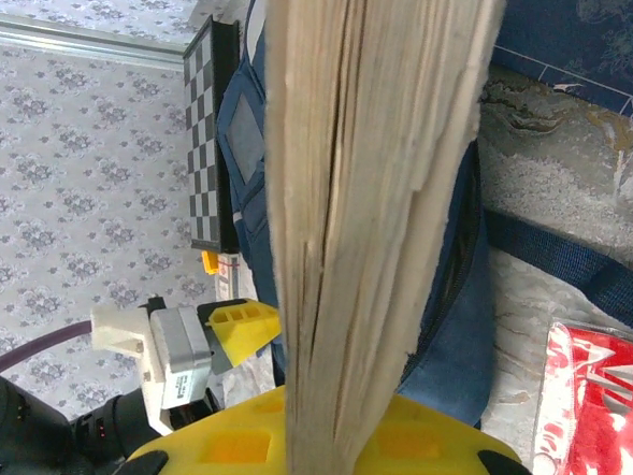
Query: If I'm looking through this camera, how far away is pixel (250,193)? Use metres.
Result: 0.487 m
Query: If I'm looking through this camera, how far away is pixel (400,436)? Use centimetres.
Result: 7.0 cm
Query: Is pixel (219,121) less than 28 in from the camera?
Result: yes
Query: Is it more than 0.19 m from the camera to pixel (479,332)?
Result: yes
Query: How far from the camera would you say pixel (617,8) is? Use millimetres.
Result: 200 mm
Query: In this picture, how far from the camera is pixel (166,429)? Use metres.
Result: 0.250 m
